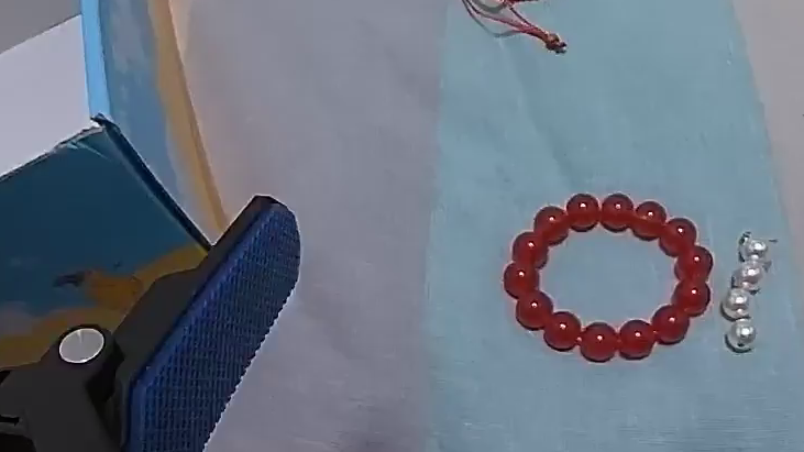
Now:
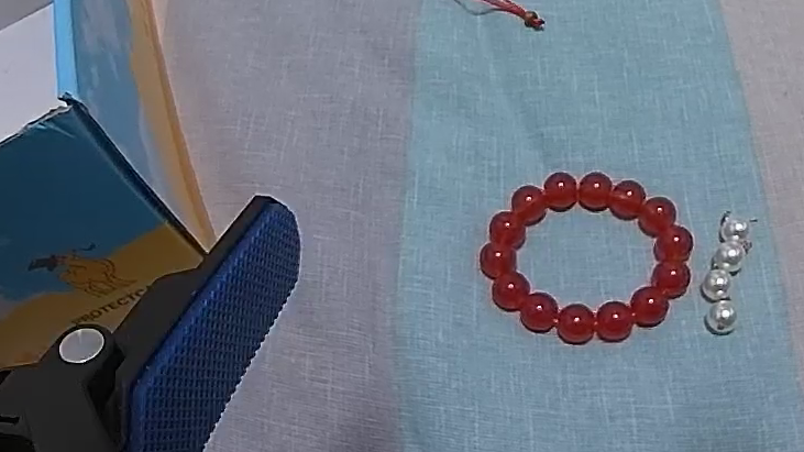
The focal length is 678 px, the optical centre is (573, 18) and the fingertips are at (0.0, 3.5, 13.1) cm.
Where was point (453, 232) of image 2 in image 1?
[480, 253]
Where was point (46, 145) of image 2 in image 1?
[77, 164]
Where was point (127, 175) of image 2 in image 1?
[157, 195]
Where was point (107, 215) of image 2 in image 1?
[135, 233]
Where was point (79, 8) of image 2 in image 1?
[108, 28]
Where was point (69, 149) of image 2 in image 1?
[101, 168]
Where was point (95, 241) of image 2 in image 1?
[122, 258]
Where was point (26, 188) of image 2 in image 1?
[55, 206]
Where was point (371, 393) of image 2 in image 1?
[402, 412]
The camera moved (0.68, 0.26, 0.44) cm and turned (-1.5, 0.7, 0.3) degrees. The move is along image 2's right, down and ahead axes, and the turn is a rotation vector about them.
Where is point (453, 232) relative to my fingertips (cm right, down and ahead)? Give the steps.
In image 1: (480, 253)
Lens distortion: small
Without the rotation = (480, 253) rotated by (1.5, -0.7, -0.3) degrees = (474, 234)
Disparity in x = 474 − 453 = 21 px
Pixels from centre = 474 − 573 = -99 px
Depth = (focal length × move right − pixels from centre × move ahead) ÷ disparity = (678 × 0.68 − (-99) × 0.44) ÷ 21 = (461.04 − (-43.56)) ÷ 21 = 504.6 ÷ 21 = 24.0 cm
Right of the camera ≈ -4.5 cm
Down from the camera ≈ 7.9 cm
From the fingertips = (right, down, depth) − fingertips = (-4.5, 7.9, 24.0) − (0.0, 3.5, 13.1) = (-4.5, 4.4, 10.9) cm
Between the fingers? no
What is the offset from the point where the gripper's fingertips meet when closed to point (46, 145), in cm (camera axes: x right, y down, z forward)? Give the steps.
In image 1: (77, 164)
Lens distortion: too large to triangulate
Depth ≈ 13.9 cm
Right of the camera ≈ -14.2 cm
Down from the camera ≈ 3.4 cm
From the fingertips = (right, down, depth) − fingertips = (-14.2, 3.4, 13.9) − (0.0, 3.5, 13.1) = (-14.2, -0.1, 0.8) cm
Between the fingers? no
